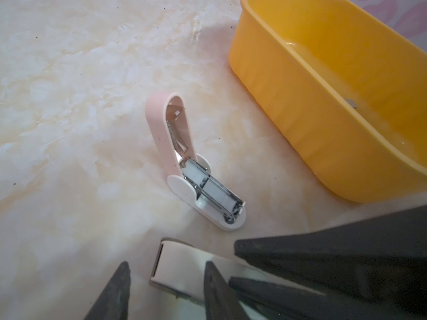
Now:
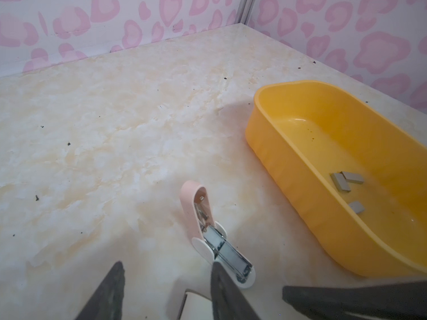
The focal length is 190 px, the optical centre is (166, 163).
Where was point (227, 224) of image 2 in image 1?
[211, 160]
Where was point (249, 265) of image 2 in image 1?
[239, 202]
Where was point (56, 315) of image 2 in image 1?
out of view
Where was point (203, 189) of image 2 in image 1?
[178, 99]
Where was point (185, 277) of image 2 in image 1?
[161, 225]
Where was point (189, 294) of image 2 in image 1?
[166, 243]
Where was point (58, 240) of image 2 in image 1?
out of view
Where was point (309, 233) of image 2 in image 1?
[302, 164]
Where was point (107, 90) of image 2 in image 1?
[47, 5]
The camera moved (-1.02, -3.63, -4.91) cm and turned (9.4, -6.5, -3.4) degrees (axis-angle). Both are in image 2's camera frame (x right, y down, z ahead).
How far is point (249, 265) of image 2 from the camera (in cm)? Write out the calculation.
In image 1: (239, 202)
Lens distortion: small, but non-square pixels can throw off triangulation
Depth by eye ≈ 18.0 cm
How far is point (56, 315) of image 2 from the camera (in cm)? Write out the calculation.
In image 1: out of view, so can't triangulate
Depth by eye ≈ 16.0 cm
